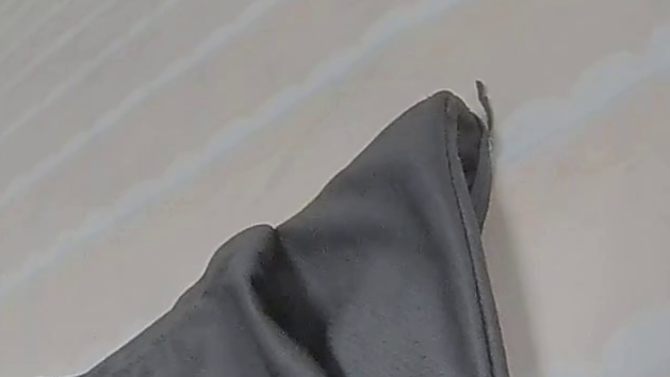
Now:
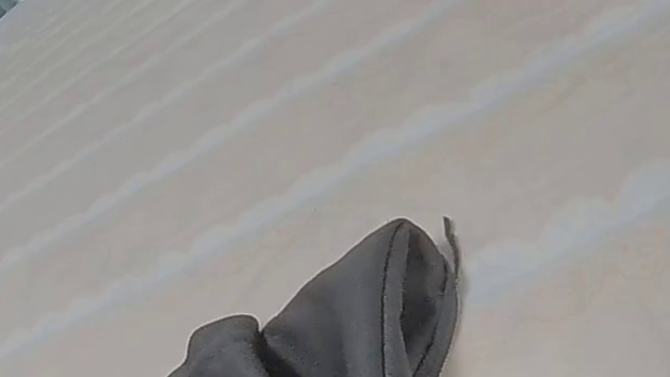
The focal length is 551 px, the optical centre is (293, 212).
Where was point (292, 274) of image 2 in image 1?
[324, 155]
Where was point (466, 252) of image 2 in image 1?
[498, 115]
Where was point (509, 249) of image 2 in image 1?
[542, 107]
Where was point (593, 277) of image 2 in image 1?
[630, 126]
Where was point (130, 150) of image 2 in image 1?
[129, 64]
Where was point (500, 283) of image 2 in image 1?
[537, 140]
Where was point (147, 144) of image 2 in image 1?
[146, 55]
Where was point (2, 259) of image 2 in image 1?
[5, 190]
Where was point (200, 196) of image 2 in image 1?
[211, 95]
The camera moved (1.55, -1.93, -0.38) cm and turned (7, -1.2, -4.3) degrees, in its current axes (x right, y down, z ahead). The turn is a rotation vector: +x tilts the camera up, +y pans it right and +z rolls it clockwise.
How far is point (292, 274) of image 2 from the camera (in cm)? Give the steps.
Match in image 1: (324, 155)
Lens distortion: small
Without the rotation = (324, 155) rotated by (-7, 1.2, 4.3) degrees = (337, 225)
Shift in y = 225 - 274 = -49 px
Pixels from centre = 225 - 212 = 13 px
Depth = (focal length · move down - pixels from centre · move ahead) / shift = (551 · (-1.93) - 13 · (-0.38)) / (-49) = (-1063.43 - (-4.94)) / (-49) = -1058.49 / (-49) = 21.6 cm
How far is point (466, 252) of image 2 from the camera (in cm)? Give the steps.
Match in image 1: (498, 115)
Lens distortion: too large to triangulate
Depth ≈ 18.0 cm
